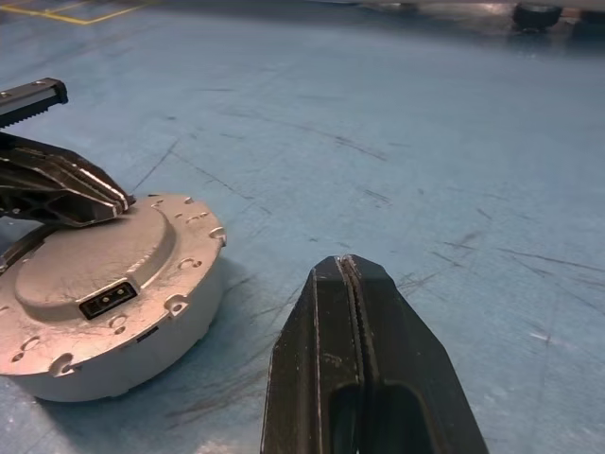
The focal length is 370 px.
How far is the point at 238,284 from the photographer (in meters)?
0.18

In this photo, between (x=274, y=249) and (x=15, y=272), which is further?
(x=274, y=249)

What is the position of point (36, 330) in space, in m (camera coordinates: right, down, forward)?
(-0.090, 0.036, 0.127)

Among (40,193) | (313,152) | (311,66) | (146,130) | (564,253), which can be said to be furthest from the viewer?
(311,66)

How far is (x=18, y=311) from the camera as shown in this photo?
0.438 ft

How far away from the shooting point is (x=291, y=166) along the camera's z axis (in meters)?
0.26

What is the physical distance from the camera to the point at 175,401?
0.14 metres

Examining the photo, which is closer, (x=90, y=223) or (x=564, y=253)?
(x=90, y=223)

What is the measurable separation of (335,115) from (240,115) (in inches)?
3.19

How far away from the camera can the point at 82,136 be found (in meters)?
0.31

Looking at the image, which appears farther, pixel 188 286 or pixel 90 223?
pixel 90 223

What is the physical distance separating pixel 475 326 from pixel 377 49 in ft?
1.16

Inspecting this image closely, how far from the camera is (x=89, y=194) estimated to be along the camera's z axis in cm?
15.0

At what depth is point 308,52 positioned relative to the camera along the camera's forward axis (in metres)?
0.42

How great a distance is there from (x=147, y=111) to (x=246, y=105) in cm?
9.2

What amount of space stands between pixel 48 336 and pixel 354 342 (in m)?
0.11

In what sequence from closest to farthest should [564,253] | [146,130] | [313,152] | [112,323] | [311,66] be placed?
1. [112,323]
2. [564,253]
3. [313,152]
4. [146,130]
5. [311,66]

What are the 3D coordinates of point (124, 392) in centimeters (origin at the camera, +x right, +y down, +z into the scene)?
(-6.9, 6.6, 14.7)

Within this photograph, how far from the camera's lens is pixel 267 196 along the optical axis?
234mm

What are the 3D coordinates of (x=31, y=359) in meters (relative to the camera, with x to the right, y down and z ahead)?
(-0.085, 0.043, 0.118)

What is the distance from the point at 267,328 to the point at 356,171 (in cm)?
12.7

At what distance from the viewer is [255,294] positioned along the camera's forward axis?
179mm

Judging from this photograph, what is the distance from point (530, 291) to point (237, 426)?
0.14 meters
